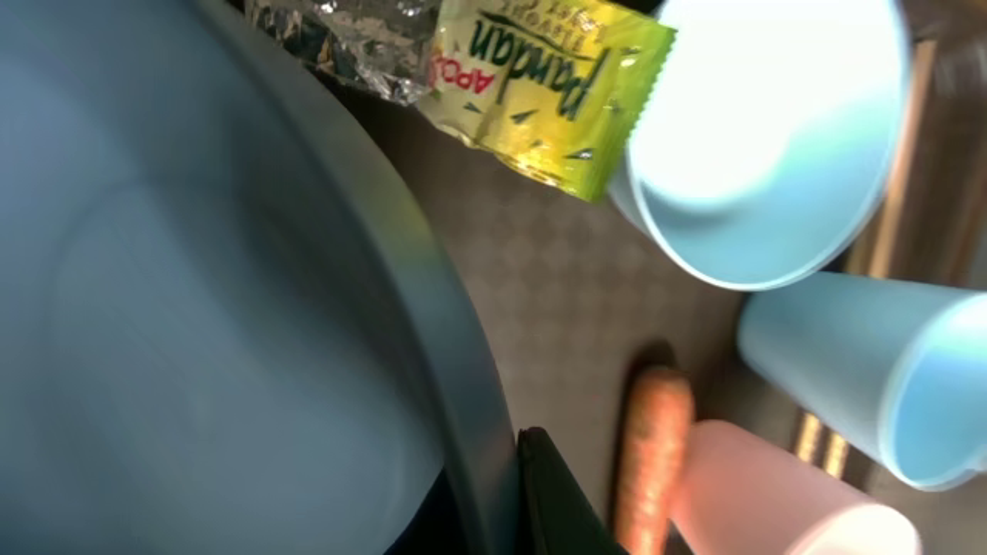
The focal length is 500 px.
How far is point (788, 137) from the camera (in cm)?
22.1
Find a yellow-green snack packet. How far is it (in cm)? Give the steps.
Location: (546, 63)
Edge pixels: (437, 35), (635, 116)
Span in pixels = sqrt((635 - 437)^2 + (116 - 35)^2) = 214 px
Actual span: about 6.4 cm
Distance = focal length * actual span / span in pixels = 500 * 6.4 / 214 = 15.0 cm
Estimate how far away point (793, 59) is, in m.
0.20
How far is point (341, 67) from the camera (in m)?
0.15
